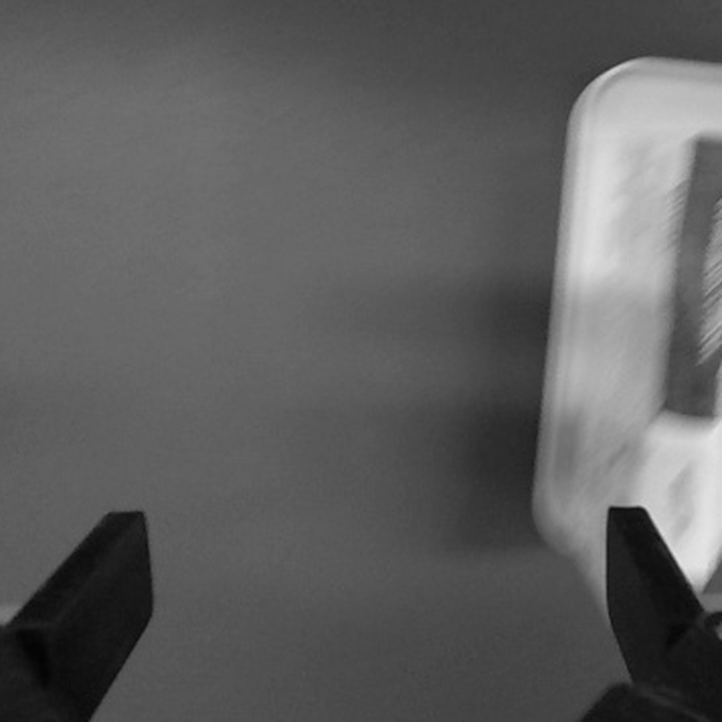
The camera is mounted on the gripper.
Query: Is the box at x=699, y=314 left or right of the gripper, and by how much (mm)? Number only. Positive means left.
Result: -130
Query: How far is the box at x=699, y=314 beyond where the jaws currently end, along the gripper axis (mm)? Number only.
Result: 180
